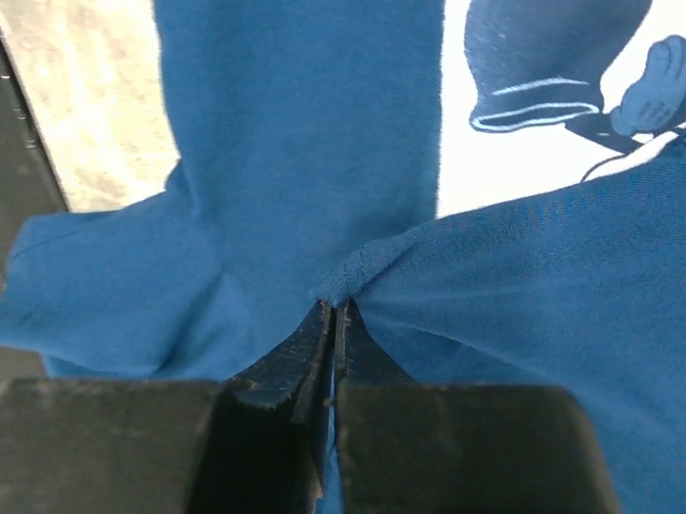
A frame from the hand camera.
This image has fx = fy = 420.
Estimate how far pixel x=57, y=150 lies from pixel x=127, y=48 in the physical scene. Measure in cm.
Looks like 7.3 cm.
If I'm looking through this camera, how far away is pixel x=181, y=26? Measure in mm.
174 mm from the camera.
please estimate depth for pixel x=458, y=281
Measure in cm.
I'd estimate 16.1 cm.
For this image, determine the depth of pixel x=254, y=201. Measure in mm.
192 mm or so.
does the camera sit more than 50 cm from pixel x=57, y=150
no
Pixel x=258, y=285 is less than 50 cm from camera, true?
yes
